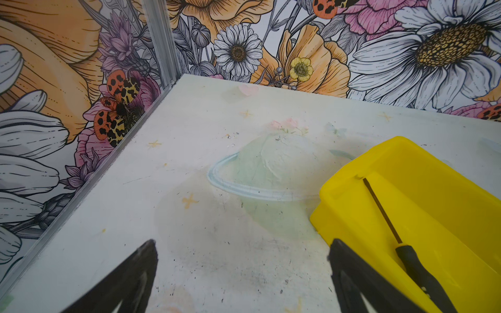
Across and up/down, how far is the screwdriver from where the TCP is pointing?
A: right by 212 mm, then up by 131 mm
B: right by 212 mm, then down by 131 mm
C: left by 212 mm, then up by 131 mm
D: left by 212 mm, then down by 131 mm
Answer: B
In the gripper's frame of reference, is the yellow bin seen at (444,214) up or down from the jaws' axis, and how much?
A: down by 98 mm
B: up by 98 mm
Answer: A
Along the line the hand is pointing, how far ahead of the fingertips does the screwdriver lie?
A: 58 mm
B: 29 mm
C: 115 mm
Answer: A
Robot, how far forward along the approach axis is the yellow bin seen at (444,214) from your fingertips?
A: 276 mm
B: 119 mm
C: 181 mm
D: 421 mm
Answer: B
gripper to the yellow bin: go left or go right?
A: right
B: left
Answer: A
